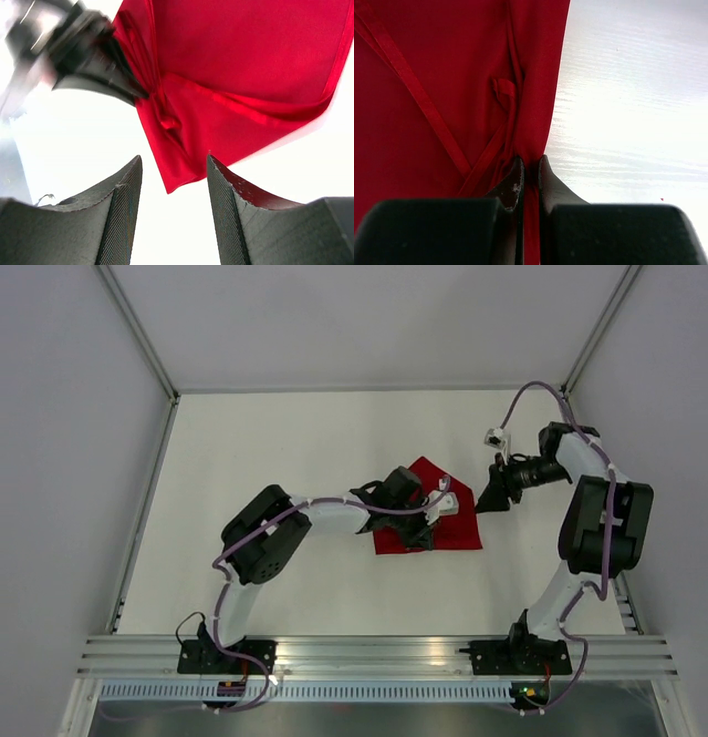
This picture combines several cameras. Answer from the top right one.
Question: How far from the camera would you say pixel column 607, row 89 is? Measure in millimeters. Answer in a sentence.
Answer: The camera is separated from pixel column 607, row 89 by 167 millimeters.

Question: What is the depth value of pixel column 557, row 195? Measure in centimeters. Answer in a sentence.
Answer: Pixel column 557, row 195 appears at a camera distance of 8.3 centimeters.

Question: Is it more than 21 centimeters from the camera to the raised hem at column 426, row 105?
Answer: no

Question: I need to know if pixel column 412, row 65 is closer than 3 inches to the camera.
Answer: no

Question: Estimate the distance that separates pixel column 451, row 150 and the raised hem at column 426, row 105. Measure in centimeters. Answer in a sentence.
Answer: The straight-line distance between pixel column 451, row 150 and the raised hem at column 426, row 105 is 3.5 centimeters.

